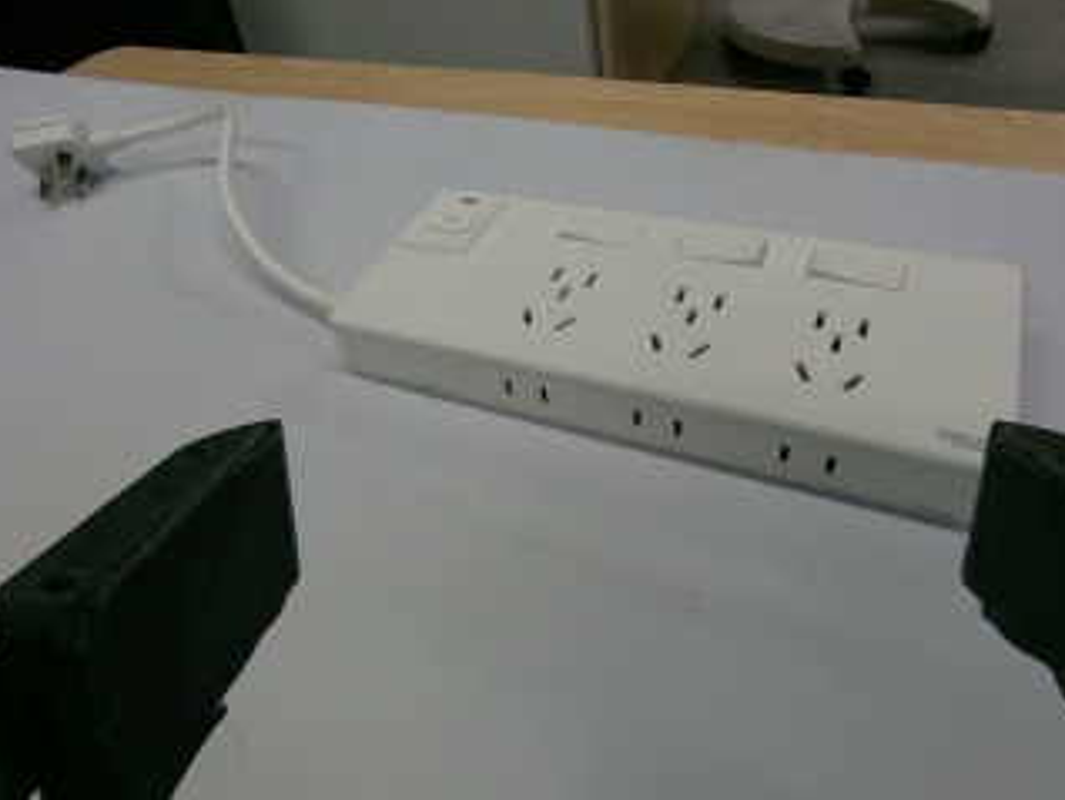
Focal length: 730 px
Put a dot at the midpoint of the plug and the switch: is the plug to the dot's right or left? left
If a robot told to pick up whichever of the power strip or the plug is on the right grabbed the wrong one, which did it grab? the plug
After applying np.flipud to the image, which would appear higher, the plug or the power strip? the power strip
Which way would a fan aimed from the power strip at the switch push the air, left or right as seen by the camera? left
